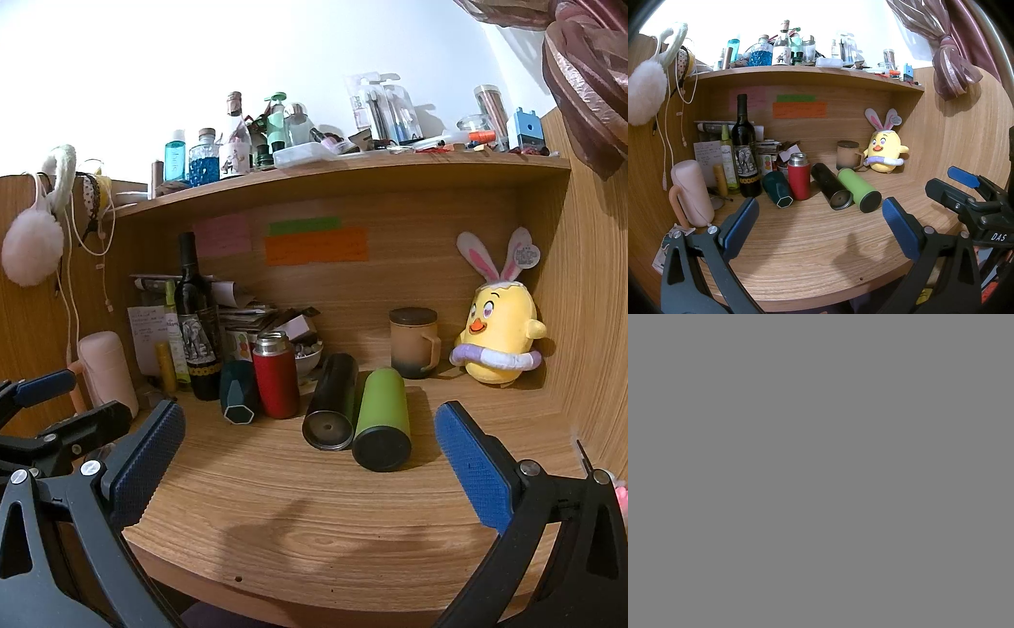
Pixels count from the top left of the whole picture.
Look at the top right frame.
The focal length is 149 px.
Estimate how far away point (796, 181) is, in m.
0.385
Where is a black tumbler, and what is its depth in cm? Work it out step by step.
Location: (829, 187)
Endpoints: (821, 192), (839, 180)
Apparent span = √((839 - 821)² + (192 - 180)²) = 22 px
Actual span ≈ 5.8 cm
Distance from the camera = focal length × actual span / apparent span = 149 × 5.8 / 22 = 39.3 cm
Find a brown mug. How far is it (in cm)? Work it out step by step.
Location: (848, 154)
Endpoints: (836, 154), (862, 156)
Apparent span = √((862 - 836)² + (156 - 154)²) = 26 px
Actual span ≈ 10.4 cm
Distance from the camera = focal length × actual span / apparent span = 149 × 10.4 / 26 = 59.6 cm
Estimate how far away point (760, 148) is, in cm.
43.5
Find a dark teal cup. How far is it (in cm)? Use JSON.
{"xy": [778, 191], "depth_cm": 36.0}
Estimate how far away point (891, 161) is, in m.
0.510
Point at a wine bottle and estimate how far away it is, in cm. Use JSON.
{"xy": [746, 154], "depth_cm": 35.7}
